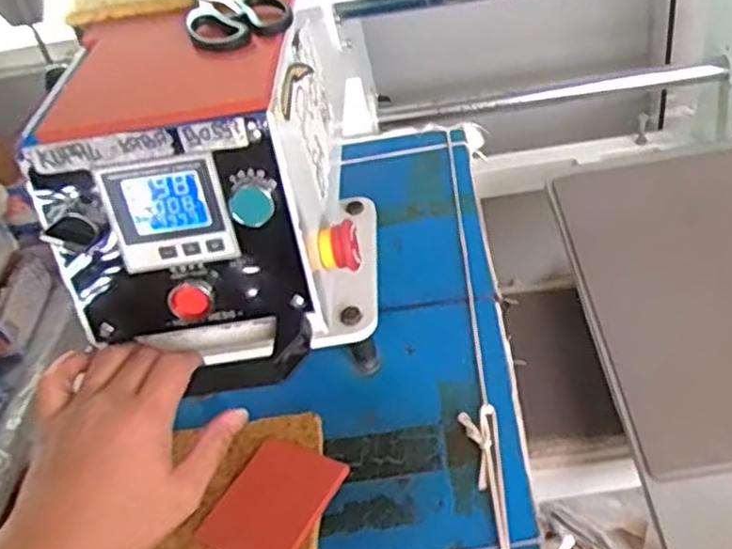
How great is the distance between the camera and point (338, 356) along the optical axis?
0.677m

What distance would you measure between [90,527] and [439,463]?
0.274 meters

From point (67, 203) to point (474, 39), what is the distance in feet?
3.014

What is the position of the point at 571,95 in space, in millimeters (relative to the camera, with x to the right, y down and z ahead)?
(327, -285, 1062)

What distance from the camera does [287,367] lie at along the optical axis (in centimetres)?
50.6

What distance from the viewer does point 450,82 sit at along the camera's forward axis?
129.2 centimetres

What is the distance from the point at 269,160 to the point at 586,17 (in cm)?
101.7

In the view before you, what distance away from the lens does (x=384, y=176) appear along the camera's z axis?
0.876 meters

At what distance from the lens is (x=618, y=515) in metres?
1.210

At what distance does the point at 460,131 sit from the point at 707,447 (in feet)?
1.691

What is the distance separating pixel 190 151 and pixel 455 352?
329mm

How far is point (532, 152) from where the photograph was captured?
4.251 feet

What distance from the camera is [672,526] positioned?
23.43 inches

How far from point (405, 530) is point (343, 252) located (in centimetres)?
22.1

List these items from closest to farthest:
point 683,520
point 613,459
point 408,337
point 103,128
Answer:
1. point 103,128
2. point 683,520
3. point 408,337
4. point 613,459

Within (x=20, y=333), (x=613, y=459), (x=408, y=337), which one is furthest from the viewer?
(x=20, y=333)

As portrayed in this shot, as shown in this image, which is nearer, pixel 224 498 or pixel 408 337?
pixel 224 498

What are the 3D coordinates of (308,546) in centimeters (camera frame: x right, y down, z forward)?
(-4.0, 20.3, 55.8)

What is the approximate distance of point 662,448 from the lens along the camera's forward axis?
799 mm

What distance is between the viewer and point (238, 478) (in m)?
0.612

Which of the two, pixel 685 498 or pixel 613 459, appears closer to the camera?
pixel 685 498

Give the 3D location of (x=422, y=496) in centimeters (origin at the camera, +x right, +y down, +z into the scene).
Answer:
(4.8, 17.7, 57.7)

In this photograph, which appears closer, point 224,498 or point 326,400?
point 224,498
